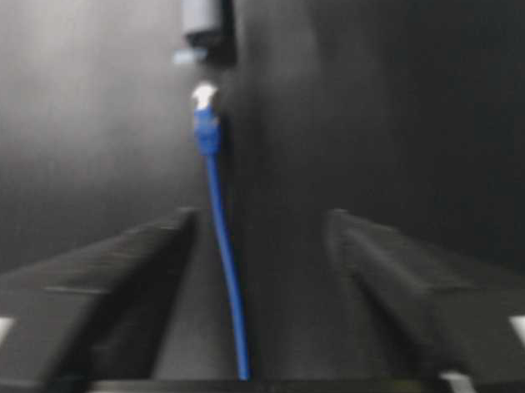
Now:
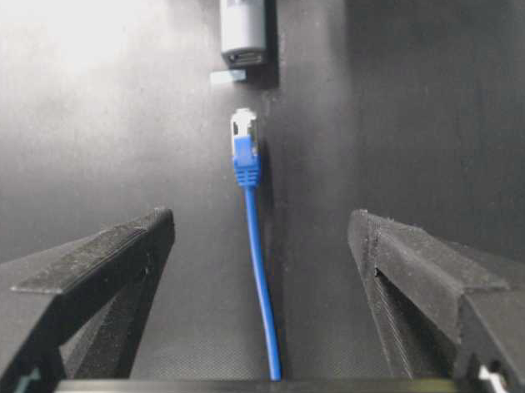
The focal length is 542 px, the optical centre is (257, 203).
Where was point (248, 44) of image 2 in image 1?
[208, 24]
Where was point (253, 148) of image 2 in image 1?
[214, 120]
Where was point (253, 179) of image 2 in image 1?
[215, 147]
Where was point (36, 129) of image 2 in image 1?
[11, 105]
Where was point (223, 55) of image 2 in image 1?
[184, 35]
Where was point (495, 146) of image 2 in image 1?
[431, 116]
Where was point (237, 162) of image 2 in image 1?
[199, 133]
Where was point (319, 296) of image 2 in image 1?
[275, 253]
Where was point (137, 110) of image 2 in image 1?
[105, 86]
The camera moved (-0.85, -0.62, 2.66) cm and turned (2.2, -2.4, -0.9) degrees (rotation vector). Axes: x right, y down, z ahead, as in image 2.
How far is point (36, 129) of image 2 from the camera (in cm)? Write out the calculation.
In image 1: (11, 105)
Lens distortion: small
Corrected for the turn = (11, 105) rotated by (-2.2, 2.4, 0.9) degrees = (41, 124)
Disparity in x = 41 - 36 = 5 px, too small to triangulate
Depth by eye ~ 27.6 cm
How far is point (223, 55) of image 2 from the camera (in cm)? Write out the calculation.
In image 1: (184, 35)
Lens distortion: small
Corrected for the turn = (184, 35) rotated by (-2.2, 2.4, 0.9) degrees = (210, 57)
Disparity in x = 210 - 223 = -13 px
Pixels from centre = 210 - 257 = -47 px
Depth = (focal length * move right - pixels from centre * move ahead) / disparity = (542 * (-0.85) - (-47) * 2.66) / (-13) = (-460.7 - (-125.02)) / (-13) = -335.68 / (-13) = 25.8 cm
